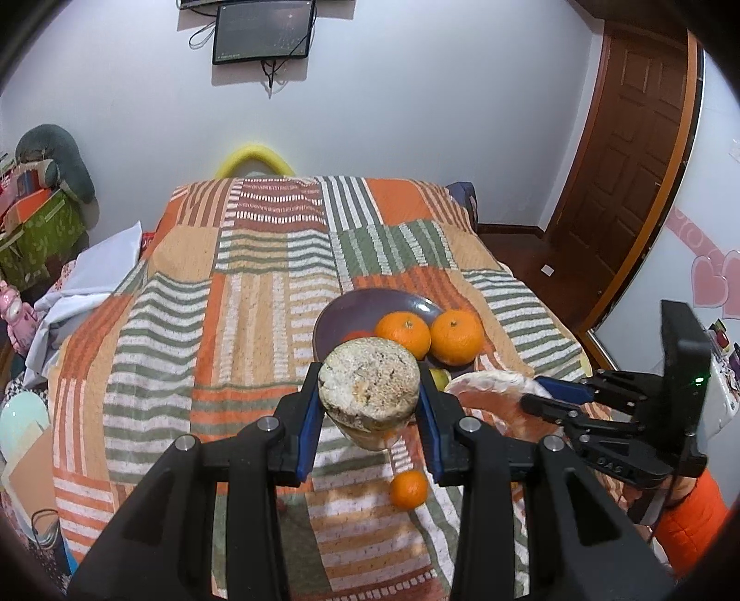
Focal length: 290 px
<question>Which object, the surface at (473, 125) or the surface at (147, 240), has more distance to the camera?</question>
<answer>the surface at (473, 125)</answer>
<question>How much more depth does the surface at (459, 174) have than the surface at (193, 193)? Report lengths in centimeters.</question>
<answer>roughly 101.8 cm</answer>
<question>Checking: how far is the surface at (338, 266) from my camera right now? Report lengths in centimeters.</question>
<answer>roughly 45.2 cm</answer>
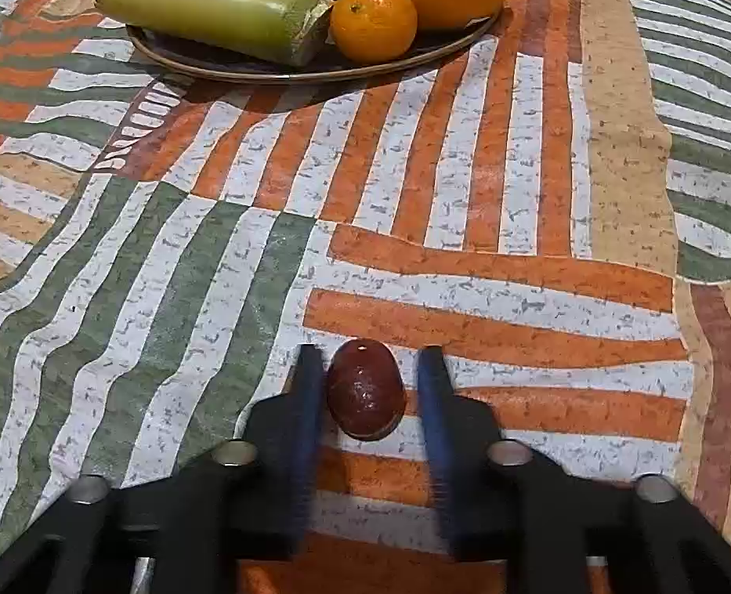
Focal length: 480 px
<question>Which object, the surface at (577, 302) or the surface at (240, 17), has more distance to the camera?</question>
<answer>the surface at (240, 17)</answer>
<question>Checking: how far is the surface at (553, 9) from my camera right now? Report lengths in centimeters.</question>
<answer>roughly 19.9 cm</answer>
